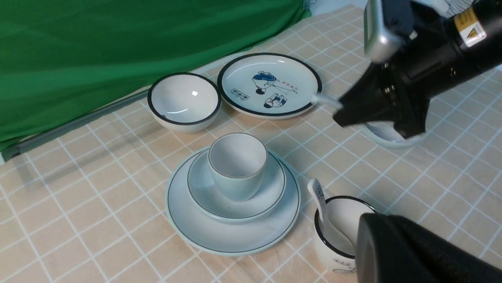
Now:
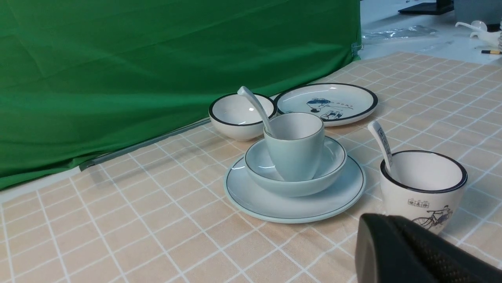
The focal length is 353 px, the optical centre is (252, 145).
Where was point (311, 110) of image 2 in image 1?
[256, 90]
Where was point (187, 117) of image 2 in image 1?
[122, 90]
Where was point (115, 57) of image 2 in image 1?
[32, 31]
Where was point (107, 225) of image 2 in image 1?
[43, 244]
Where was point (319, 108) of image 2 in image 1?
[264, 87]
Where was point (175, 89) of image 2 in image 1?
[107, 61]
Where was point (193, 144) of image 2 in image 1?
[130, 130]
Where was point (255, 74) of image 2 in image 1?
[199, 38]
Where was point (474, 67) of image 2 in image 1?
hidden
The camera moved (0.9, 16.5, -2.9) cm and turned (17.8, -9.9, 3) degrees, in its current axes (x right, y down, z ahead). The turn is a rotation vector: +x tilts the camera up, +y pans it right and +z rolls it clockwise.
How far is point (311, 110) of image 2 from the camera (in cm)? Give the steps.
Match in image 1: (256, 90)
Lens distortion: small
Corrected for the turn = (256, 90) rotated by (-17.8, 9.9, -3) degrees = (318, 199)
Disparity in y = 199 - 110 = 89 px
Pixels from centre = 199 - 145 = 54 px
Depth = (focal length · move down - pixels from centre · move ahead) / disparity = (353 · 16.5 - 54 · (-2.9)) / 89 = (5824.5 - (-156.6)) / 89 = 5981.1 / 89 = 67.2 cm
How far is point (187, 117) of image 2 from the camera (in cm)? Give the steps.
Match in image 1: (122, 90)
Lens distortion: small
Corrected for the turn = (122, 90) rotated by (-17.8, 9.9, -3) degrees = (188, 206)
Disparity in y = 206 - 117 = 89 px
Pixels from centre = 206 - 145 = 61 px
Depth = (focal length · move down - pixels from centre · move ahead) / disparity = (353 · 16.5 - 61 · (-2.9)) / 89 = (5824.5 - (-176.9)) / 89 = 6001.4 / 89 = 67.4 cm
